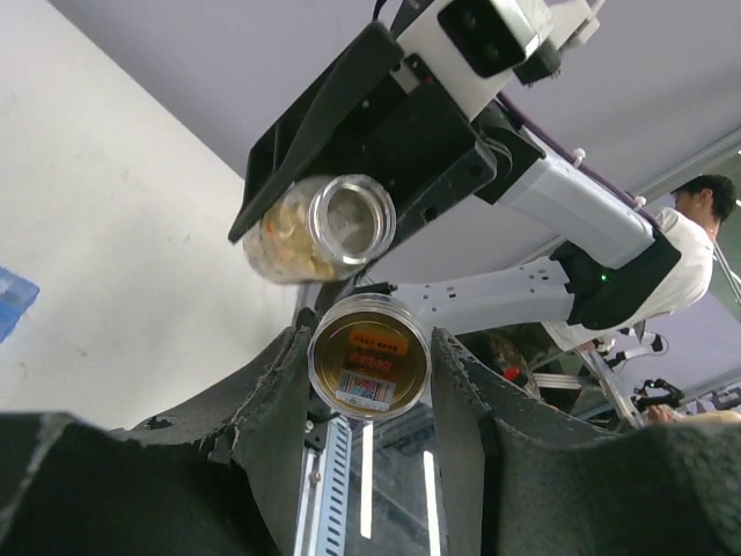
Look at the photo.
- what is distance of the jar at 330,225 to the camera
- 19.0 cm
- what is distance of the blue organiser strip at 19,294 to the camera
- 32.2 cm
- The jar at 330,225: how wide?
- 4.8 cm
